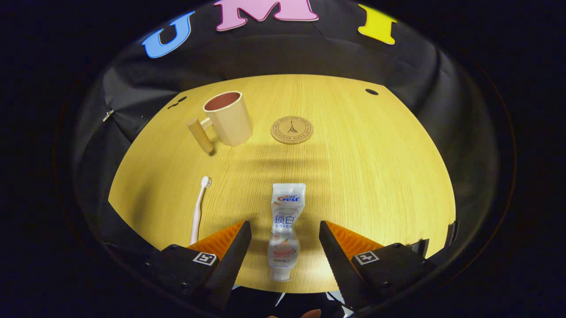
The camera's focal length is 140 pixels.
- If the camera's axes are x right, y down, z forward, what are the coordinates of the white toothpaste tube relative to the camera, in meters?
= 0.006, 0.053, 0.189
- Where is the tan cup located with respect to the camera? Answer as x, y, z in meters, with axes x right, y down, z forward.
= -0.102, -0.107, 0.215
